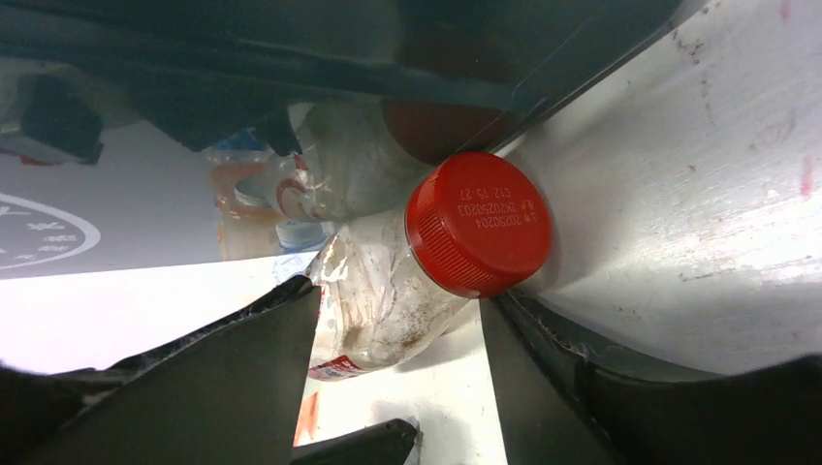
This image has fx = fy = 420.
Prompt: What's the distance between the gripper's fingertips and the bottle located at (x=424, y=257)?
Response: It measures 4.0 cm.

